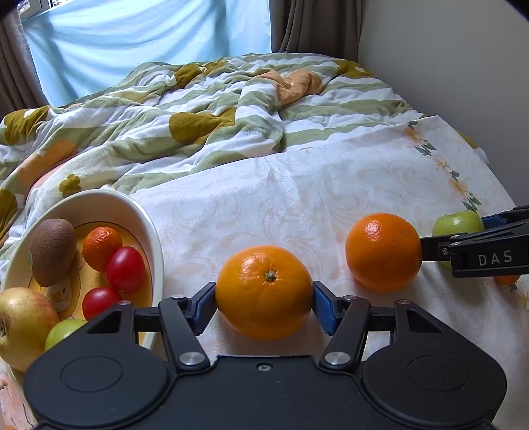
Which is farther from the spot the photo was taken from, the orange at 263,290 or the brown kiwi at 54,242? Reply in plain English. Of the two, the orange at 263,290 and the brown kiwi at 54,242, the farther is the brown kiwi.
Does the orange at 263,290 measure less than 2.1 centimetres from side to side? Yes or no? no
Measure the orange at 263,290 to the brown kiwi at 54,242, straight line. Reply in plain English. The direct distance between the orange at 263,290 and the brown kiwi at 54,242 works out to 0.178 metres.
